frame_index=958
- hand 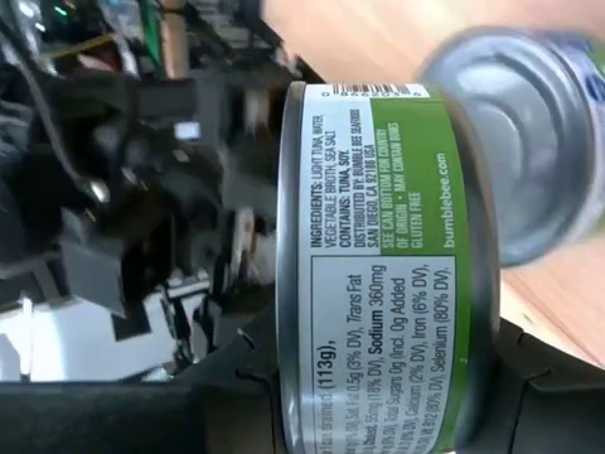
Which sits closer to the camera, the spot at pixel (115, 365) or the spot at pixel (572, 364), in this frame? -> spot at pixel (572, 364)
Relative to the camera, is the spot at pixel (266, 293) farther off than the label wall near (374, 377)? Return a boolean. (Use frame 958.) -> True
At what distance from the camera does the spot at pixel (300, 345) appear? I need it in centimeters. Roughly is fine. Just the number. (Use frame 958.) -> 6
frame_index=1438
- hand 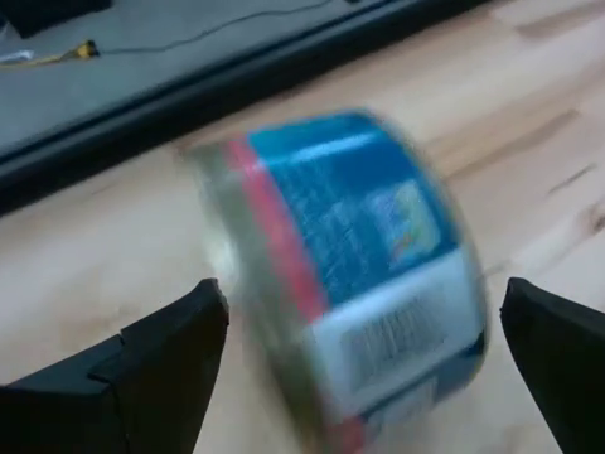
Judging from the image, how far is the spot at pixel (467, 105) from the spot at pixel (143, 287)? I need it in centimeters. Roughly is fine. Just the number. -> 17
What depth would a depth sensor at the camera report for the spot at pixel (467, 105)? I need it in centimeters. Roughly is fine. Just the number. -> 20
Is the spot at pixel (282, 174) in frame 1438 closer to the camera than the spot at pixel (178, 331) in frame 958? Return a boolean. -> True
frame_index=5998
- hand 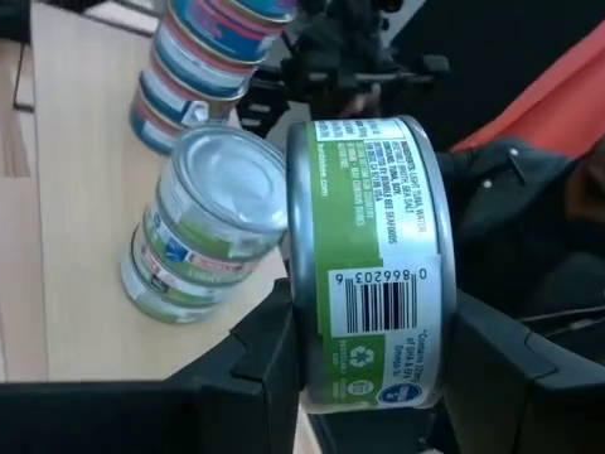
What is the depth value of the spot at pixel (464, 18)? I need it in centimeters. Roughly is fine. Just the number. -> 156
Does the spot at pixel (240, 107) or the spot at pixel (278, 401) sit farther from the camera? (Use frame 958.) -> spot at pixel (240, 107)
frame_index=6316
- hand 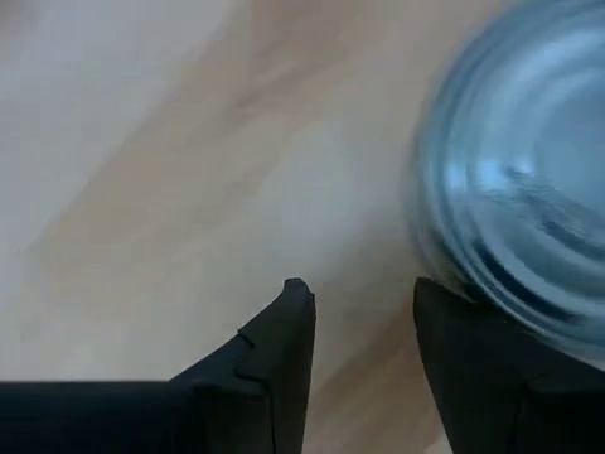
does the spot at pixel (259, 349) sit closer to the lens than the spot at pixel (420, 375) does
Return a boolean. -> True
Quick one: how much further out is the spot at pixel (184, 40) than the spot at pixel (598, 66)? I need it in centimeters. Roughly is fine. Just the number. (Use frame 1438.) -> 168
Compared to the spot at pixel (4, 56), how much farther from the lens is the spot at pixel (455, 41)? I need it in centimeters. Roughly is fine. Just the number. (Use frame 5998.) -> 107
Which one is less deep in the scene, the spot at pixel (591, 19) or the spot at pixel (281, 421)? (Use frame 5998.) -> spot at pixel (281, 421)
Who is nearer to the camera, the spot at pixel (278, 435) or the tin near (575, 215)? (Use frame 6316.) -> spot at pixel (278, 435)
